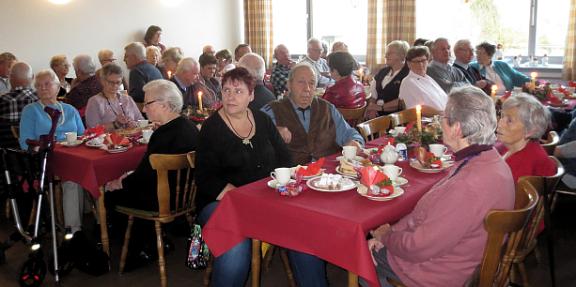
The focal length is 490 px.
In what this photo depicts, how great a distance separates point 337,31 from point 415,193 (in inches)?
313

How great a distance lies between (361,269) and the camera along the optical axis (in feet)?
5.56

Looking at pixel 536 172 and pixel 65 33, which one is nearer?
pixel 536 172

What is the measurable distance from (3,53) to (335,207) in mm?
5191

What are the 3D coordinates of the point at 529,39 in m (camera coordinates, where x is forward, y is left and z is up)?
(7.84, -3.76, 1.61)

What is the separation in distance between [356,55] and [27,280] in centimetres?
759

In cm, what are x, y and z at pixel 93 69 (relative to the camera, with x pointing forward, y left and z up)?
(472, 189, 72)

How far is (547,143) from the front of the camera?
282 cm

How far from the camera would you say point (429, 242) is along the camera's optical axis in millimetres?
1706

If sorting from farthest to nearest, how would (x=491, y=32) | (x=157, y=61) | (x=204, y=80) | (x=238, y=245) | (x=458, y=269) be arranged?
(x=491, y=32)
(x=157, y=61)
(x=204, y=80)
(x=238, y=245)
(x=458, y=269)

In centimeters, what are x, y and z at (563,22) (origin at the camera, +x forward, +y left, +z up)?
(757, -412, 181)

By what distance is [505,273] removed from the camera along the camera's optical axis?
6.00 ft

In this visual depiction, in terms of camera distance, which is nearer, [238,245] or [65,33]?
[238,245]

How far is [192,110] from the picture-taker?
429 cm

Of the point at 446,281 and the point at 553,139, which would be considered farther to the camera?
the point at 553,139

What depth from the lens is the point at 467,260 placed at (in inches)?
69.5

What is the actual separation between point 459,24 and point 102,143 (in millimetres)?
6953

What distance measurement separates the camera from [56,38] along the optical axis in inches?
260

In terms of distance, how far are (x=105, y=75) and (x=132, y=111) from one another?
1.33 ft

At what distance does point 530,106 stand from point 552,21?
621cm

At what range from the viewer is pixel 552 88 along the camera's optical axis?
5246mm

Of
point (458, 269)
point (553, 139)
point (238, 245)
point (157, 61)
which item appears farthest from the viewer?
point (157, 61)

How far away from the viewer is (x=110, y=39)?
7.36 m
